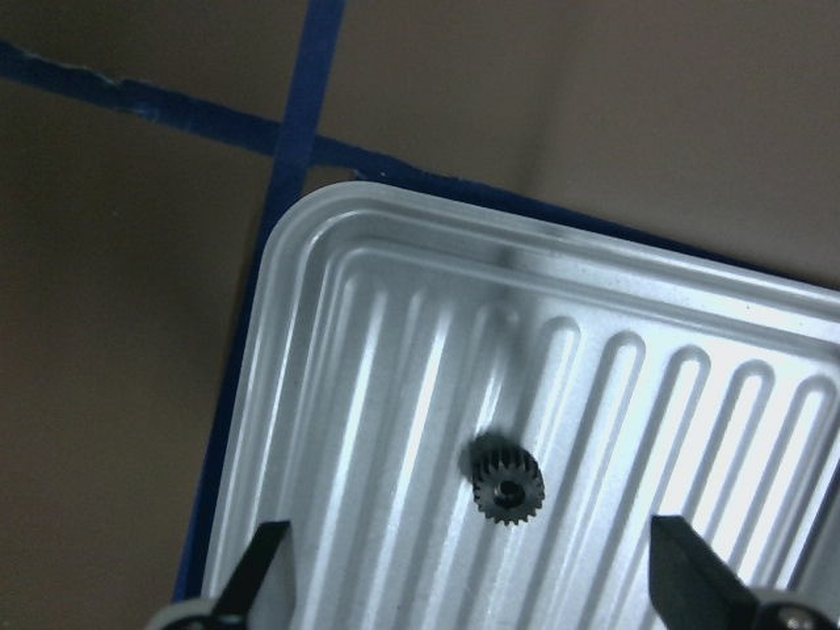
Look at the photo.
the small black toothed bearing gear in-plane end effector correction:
right 0.014 m, up 0.002 m
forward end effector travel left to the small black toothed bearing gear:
0.027 m
